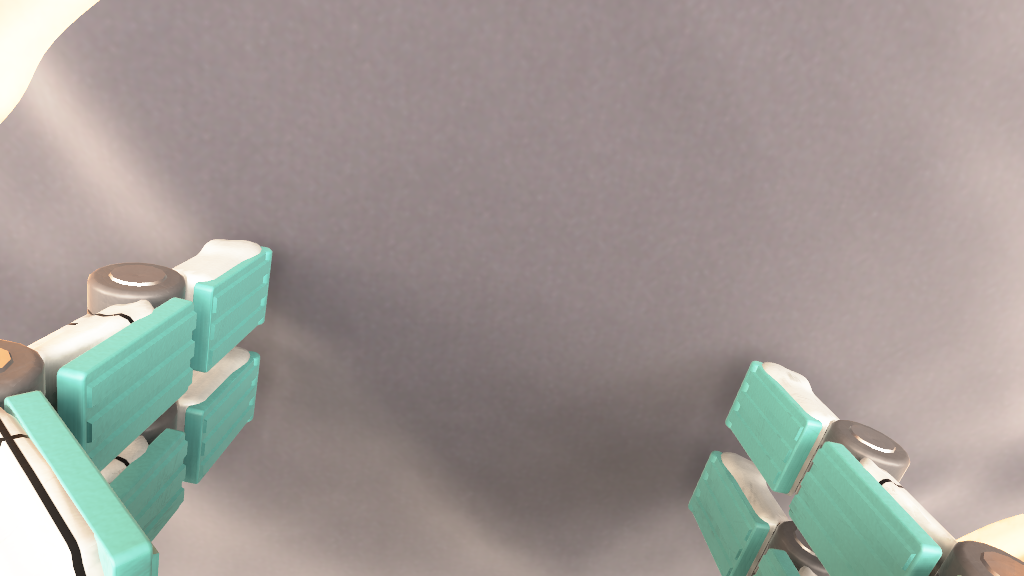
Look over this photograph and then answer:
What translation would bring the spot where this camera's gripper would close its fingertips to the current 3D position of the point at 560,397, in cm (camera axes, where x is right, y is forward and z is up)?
(1.7, 1.5, -0.5)

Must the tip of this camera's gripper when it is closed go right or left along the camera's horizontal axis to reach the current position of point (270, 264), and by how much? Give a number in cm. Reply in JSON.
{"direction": "left", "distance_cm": 5.3}

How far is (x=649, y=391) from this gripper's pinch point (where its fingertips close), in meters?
0.04

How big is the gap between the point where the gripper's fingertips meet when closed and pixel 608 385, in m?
0.03

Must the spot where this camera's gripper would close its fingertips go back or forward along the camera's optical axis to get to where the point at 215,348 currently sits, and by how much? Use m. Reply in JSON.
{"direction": "back", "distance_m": 0.033}

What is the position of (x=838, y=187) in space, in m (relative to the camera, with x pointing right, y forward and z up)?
(0.081, 0.143, 0.025)

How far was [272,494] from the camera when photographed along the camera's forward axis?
172 millimetres

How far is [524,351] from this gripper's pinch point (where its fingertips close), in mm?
15

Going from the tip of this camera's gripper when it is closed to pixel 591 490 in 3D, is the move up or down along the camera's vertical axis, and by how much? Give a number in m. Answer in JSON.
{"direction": "down", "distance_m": 0.036}

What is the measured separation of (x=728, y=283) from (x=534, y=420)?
2.59 inches

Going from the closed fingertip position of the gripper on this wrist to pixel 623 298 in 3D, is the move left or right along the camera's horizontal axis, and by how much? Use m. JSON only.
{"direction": "right", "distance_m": 0.033}

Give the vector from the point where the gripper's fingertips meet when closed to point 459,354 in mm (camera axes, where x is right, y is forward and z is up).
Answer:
(-11, 10, 7)

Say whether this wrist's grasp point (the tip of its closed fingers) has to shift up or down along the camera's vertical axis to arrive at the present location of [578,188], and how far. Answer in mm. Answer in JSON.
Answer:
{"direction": "up", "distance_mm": 50}

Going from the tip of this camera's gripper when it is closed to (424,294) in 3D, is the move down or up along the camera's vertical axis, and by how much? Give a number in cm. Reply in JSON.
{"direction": "up", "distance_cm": 2.4}

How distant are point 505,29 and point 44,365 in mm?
106

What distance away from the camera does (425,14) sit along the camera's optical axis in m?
0.13

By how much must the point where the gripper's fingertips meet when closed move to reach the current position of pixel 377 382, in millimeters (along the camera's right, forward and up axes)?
(-34, 9, 0)

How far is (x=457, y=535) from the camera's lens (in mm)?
179

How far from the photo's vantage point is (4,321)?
14.8 cm

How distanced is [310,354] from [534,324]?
0.06 m
